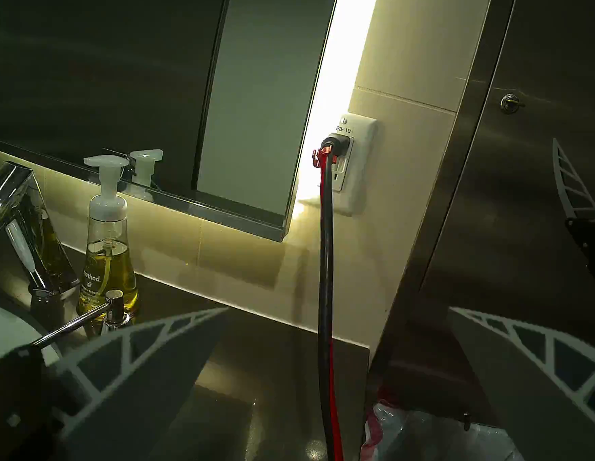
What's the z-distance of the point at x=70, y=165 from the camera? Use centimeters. 41.9
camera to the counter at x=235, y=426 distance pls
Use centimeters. 32.6
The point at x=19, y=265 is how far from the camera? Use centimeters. 48.2
